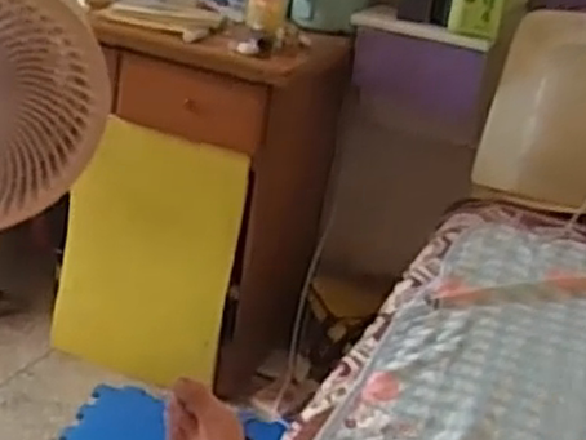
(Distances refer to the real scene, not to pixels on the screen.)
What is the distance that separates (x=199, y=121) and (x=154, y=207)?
7.59 inches

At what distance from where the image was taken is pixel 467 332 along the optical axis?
49.29 inches

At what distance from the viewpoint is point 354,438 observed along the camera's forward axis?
1.03 meters

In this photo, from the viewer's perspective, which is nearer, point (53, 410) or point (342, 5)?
point (53, 410)

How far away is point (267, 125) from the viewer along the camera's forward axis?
1630 millimetres

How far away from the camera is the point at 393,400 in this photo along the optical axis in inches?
43.00

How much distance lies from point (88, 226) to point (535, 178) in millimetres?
820

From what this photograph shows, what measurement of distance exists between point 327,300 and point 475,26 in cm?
59.8

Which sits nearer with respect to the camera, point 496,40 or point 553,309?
point 553,309

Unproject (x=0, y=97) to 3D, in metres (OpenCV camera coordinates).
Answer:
(-0.233, -0.098, 0.766)

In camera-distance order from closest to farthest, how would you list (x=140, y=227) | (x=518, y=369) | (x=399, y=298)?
(x=518, y=369) < (x=399, y=298) < (x=140, y=227)

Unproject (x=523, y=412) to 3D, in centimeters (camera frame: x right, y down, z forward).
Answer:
(26.0, 21.7, 109.0)

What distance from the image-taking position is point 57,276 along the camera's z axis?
190.5 centimetres

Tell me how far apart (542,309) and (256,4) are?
0.71 metres

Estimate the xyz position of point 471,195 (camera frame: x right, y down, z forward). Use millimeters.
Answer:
(320, -44, 1735)

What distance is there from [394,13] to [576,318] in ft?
2.26

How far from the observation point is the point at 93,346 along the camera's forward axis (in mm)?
1861

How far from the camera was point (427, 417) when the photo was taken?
1069 millimetres

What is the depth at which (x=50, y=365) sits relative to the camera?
184.4 centimetres

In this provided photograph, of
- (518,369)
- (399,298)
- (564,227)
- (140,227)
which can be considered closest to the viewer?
(518,369)

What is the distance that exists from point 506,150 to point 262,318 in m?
0.56

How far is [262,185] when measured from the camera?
167.0 centimetres

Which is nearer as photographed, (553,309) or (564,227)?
(553,309)
